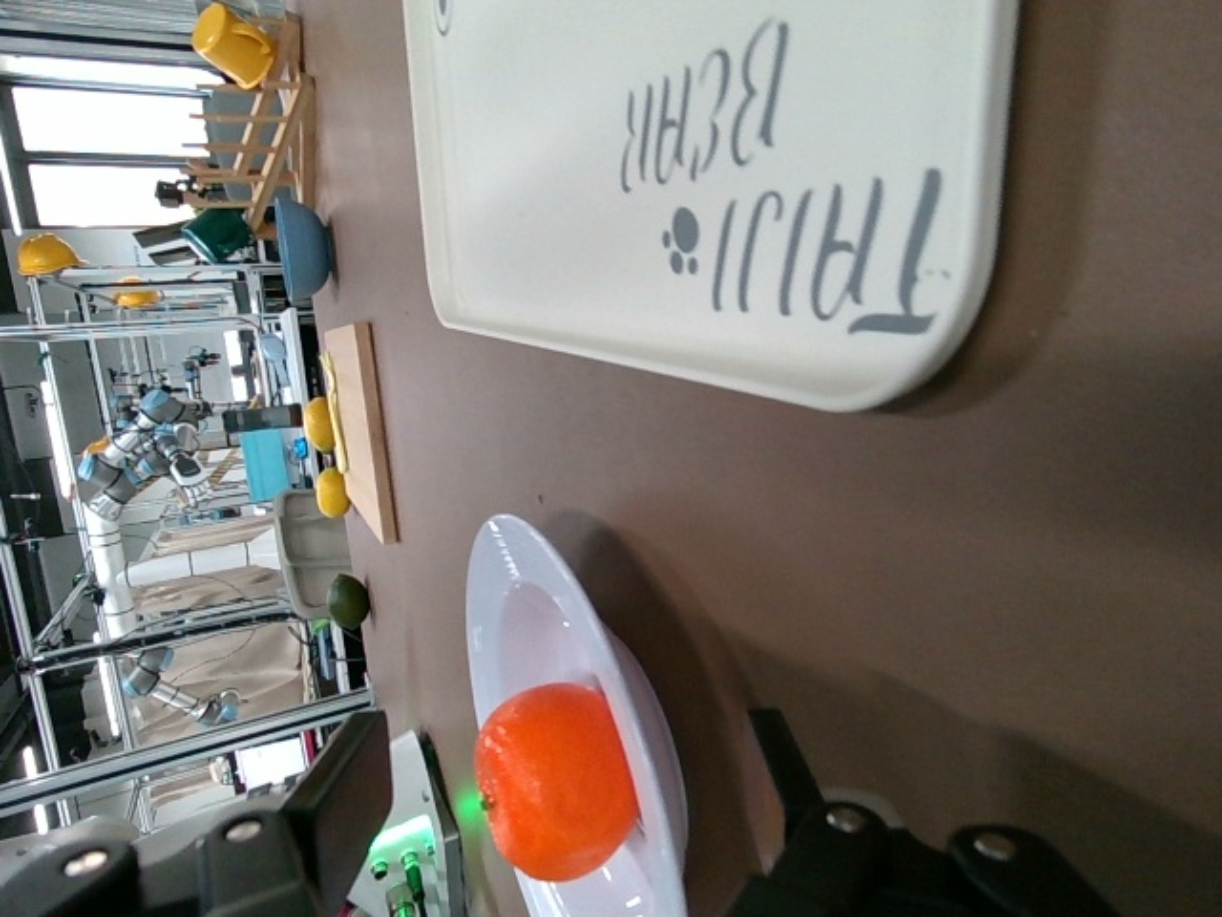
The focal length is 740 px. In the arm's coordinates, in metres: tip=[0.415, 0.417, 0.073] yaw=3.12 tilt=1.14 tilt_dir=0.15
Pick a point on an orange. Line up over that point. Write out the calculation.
Orange: pixel (554, 774)
Going straight down, the gripper lands at: (818, 655)
Offset right in the image ≈ -0.081 m
Offset up in the image ≈ -0.079 m
Image right, in the arm's axes = (cos(yaw), sin(yaw)) = (cos(3.12), sin(3.12)) = (-1.000, 0.022)
Image up, in the arm's axes = (-sin(yaw), cos(yaw)) = (-0.022, -1.000)
Move = offset right * image right + offset up * image up = -0.081 * (-1.000, 0.022) + (-0.079) * (-0.022, -1.000) = (0.083, 0.077) m
New position = tip + move = (0.415, 0.417) + (0.083, 0.077) = (0.498, 0.494) m
Distance to move = sqrt(0.083^2 + 0.077^2) = 0.113 m
Already lined up (within 0.02 m)? 0.113 >= 0.02, so no
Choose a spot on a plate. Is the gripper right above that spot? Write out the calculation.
Plate: pixel (537, 631)
Going straight down, the gripper lands at: (818, 655)
Offset right in the image ≈ -0.167 m
Offset up in the image ≈ -0.069 m (measured parallel to the ground, though from here the point appears above the landing spot)
Image right, in the arm's axes = (cos(yaw), sin(yaw)) = (cos(3.12), sin(3.12)) = (-1.000, 0.022)
Image up, in the arm's axes = (-sin(yaw), cos(yaw)) = (-0.022, -1.000)
Move = offset right * image right + offset up * image up = -0.167 * (-1.000, 0.022) + (-0.069) * (-0.022, -1.000) = (0.169, 0.065) m
New position = tip + move = (0.415, 0.417) + (0.169, 0.065) = (0.584, 0.482) m
Distance to move = sqrt(0.169^2 + 0.065^2) = 0.181 m
Lined up (within 0.02 m)? 0.181 >= 0.02, so no
